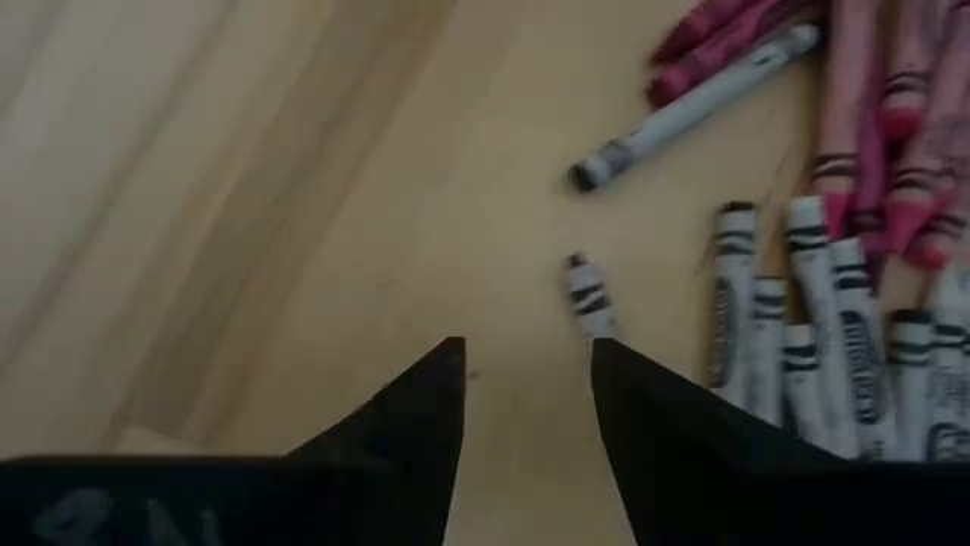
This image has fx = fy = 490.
Q: Are the gripper fingertips closer than 5 centimeters to the white crayon located at (x=873, y=407)?
A: No
Q: State whether the grey-white crayon located at (x=672, y=120) appears left or right of the gripper.
A: right
Q: In gripper-forward terms, how far away is the grey-white crayon located at (x=672, y=120) from the tips, in cm? Digits only.
A: 4.1
